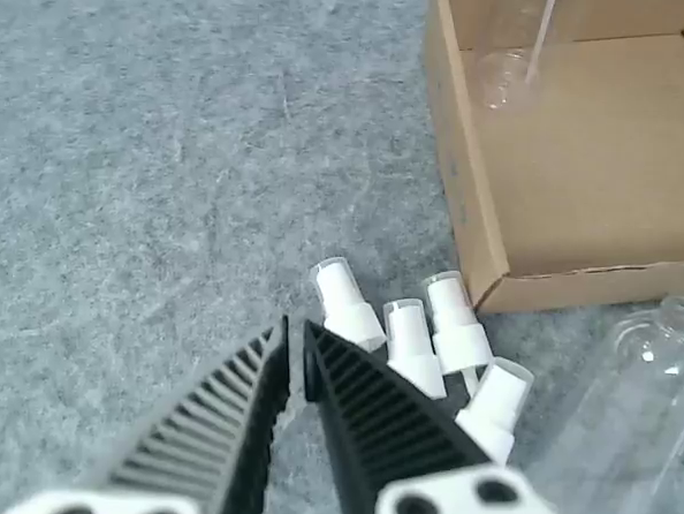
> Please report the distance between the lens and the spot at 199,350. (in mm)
257 millimetres
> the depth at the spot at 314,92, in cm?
32.1 centimetres
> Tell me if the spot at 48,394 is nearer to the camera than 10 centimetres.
no
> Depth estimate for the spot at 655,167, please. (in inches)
11.5 inches
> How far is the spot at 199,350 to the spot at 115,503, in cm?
18.9 centimetres
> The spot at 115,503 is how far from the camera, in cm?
7.2 centimetres
